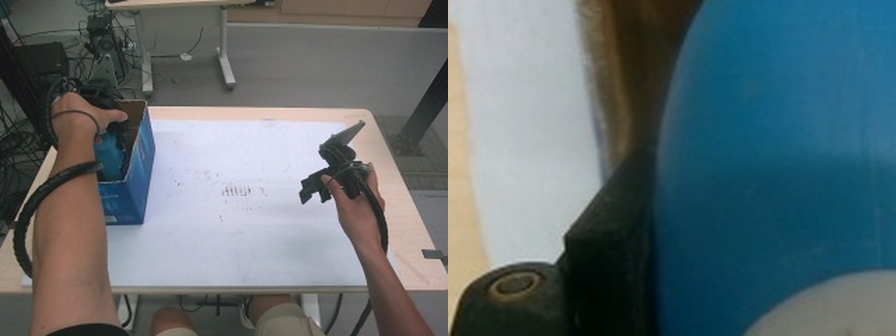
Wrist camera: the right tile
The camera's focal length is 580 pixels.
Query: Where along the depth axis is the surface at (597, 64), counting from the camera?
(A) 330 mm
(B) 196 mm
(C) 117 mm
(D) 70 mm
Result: C
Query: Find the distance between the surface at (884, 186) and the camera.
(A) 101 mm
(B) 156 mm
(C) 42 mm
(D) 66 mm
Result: D
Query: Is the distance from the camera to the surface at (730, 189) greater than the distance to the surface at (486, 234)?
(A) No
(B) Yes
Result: A
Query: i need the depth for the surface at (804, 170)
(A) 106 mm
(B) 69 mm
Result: B
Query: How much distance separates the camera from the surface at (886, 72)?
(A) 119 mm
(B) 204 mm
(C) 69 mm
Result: C
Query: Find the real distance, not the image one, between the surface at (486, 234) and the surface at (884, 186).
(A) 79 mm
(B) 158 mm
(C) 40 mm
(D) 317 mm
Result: D
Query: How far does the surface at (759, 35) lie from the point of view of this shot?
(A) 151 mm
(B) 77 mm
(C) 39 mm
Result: B
